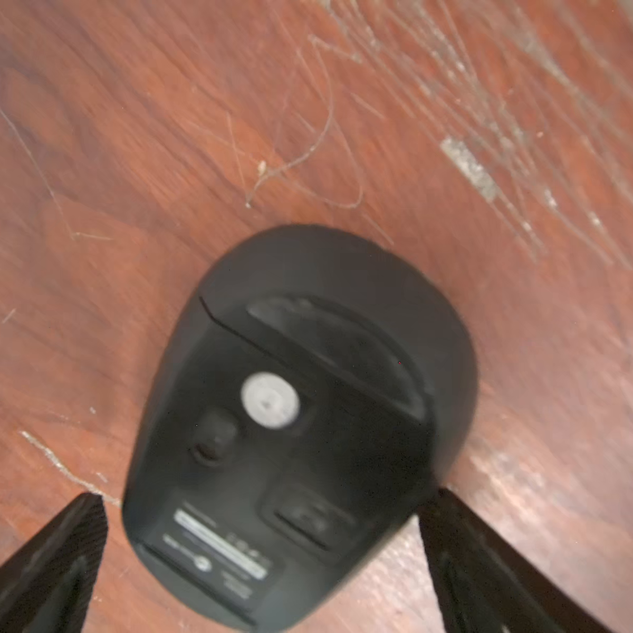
- How big is the gap between the gripper tips and the black mouse? Report lengths in inches. Digits only.
= 1.7
